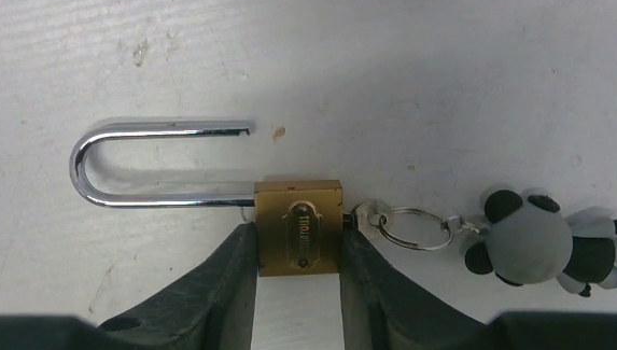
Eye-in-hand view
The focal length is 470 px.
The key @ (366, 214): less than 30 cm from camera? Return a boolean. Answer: true
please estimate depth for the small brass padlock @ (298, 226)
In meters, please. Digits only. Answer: 0.137
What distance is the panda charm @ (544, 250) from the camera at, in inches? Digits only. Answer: 5.8
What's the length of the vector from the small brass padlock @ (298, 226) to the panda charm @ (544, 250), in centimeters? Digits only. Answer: 7.9
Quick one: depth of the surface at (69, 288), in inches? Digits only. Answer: 6.2
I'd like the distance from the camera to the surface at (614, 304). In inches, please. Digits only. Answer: 6.8
